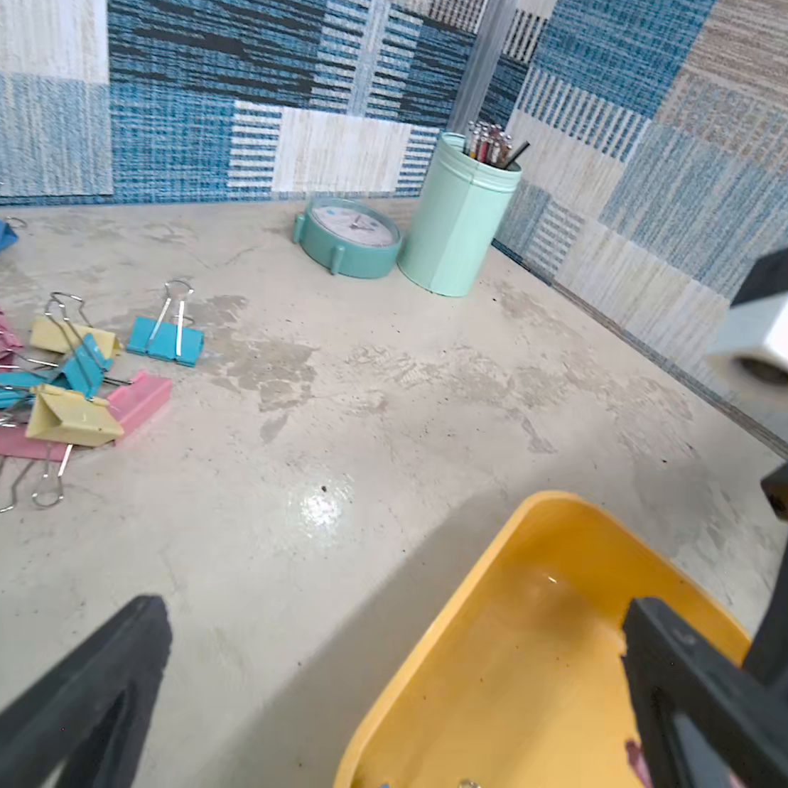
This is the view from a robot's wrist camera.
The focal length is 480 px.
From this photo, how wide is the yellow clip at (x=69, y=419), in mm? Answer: ~28 mm
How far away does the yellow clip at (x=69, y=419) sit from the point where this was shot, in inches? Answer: ~10.3 in
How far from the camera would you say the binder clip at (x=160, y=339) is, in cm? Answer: ~36.6 cm
